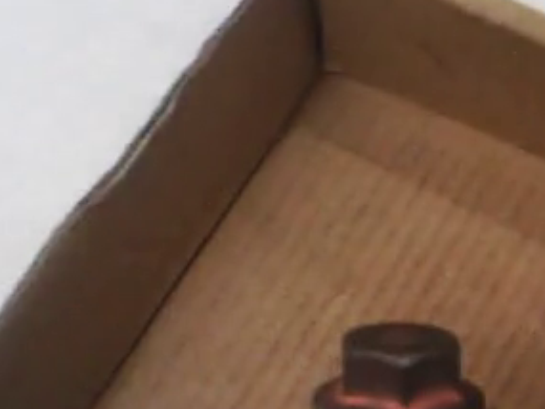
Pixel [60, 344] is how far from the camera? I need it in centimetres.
17.9 centimetres, roughly.
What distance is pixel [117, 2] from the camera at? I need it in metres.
It's 0.232 metres away.
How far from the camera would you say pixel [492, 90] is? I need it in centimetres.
Its depth is about 19.0 centimetres.
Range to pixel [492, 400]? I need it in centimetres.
About 18.4 centimetres.
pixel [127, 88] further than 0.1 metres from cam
yes
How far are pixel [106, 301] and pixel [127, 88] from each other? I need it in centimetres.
5.9 centimetres or so.
